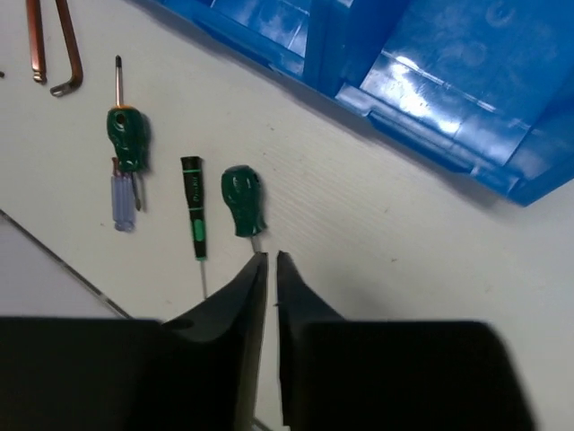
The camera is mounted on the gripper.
fingertip-to-stubby green screwdriver located at (239, 180) lateral offset:
34 mm left
side shift to align with the black-green screwdriver located at (190, 163):
82 mm left
TCP to the stubby green screwdriver located at (239, 180) along tool axis:
127 mm
range to the black-green screwdriver located at (190, 163):
317 mm
